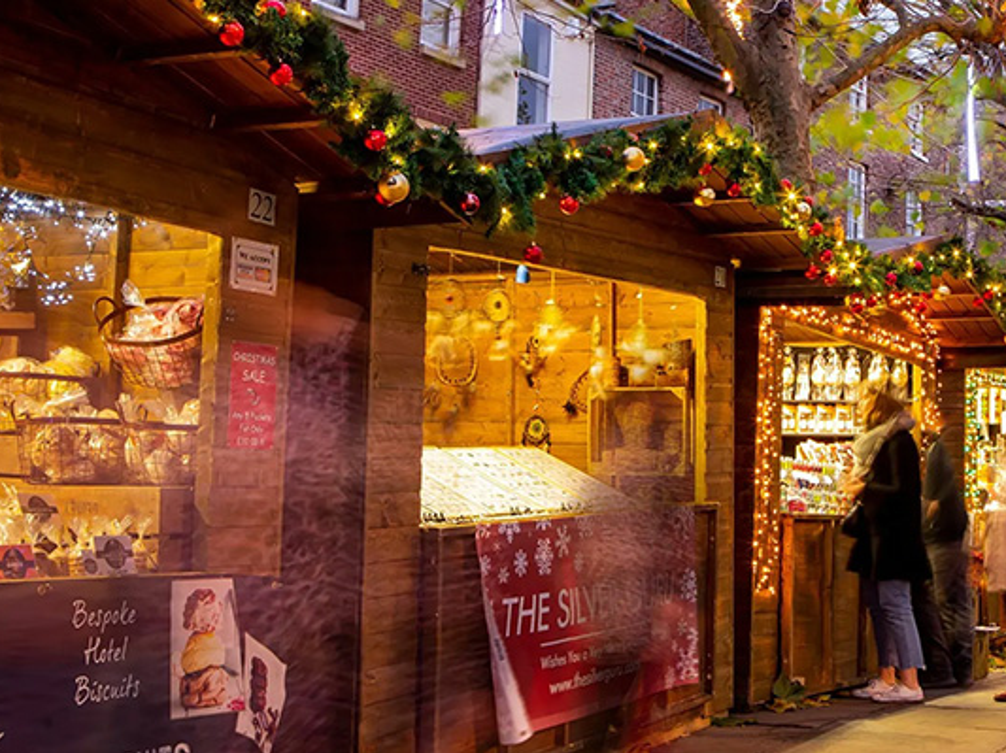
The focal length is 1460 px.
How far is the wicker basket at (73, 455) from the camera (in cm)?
539.1
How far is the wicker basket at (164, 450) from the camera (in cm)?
554.3
